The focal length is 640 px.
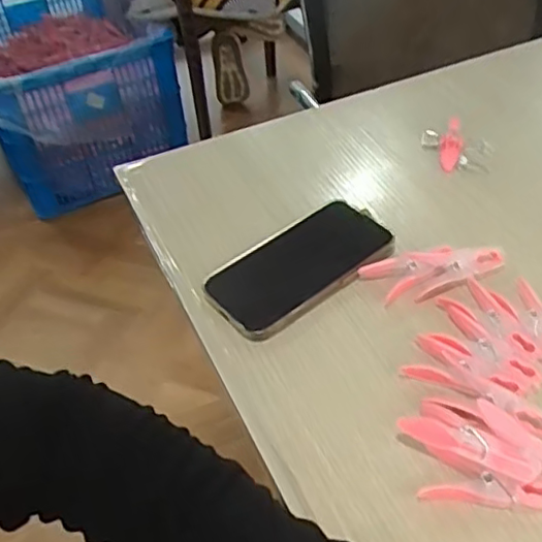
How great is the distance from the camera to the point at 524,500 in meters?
0.35

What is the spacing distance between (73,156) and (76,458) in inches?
48.75

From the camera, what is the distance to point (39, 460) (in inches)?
12.84

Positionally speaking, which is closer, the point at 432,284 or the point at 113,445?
the point at 113,445

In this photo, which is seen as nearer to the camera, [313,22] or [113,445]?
[113,445]

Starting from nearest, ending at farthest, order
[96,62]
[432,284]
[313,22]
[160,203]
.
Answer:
[432,284] < [160,203] < [313,22] < [96,62]

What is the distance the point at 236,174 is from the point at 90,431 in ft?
0.98

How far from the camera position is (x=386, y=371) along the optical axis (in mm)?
416

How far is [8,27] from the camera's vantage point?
1.43 metres

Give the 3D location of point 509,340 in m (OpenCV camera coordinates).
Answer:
(0.157, 0.046, 0.416)

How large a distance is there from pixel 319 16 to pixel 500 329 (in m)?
0.69

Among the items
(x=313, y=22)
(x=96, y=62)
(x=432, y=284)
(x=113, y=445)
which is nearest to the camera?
(x=113, y=445)

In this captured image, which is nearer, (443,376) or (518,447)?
(518,447)

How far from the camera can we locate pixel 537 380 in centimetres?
40.0

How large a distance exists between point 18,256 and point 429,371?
126.5 centimetres

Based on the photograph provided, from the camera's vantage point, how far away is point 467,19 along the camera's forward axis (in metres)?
1.76

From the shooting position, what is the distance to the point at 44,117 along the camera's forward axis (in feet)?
4.54

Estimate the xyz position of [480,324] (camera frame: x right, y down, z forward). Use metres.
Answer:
(0.140, 0.036, 0.423)

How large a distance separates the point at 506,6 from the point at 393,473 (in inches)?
64.22

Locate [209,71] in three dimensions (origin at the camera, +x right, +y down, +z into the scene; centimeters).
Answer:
(-16.0, -51.7, 167.3)

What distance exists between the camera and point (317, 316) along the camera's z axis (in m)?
0.45

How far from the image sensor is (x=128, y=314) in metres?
1.37

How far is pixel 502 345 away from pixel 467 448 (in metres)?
0.09
